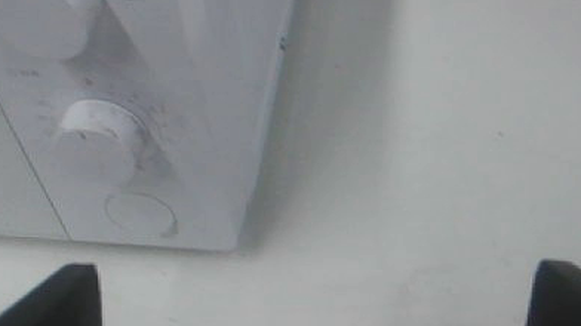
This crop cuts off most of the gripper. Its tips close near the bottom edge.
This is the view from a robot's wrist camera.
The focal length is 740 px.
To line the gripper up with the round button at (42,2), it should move 0.091 m to the left and 0.019 m up.
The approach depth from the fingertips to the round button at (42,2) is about 0.159 m.
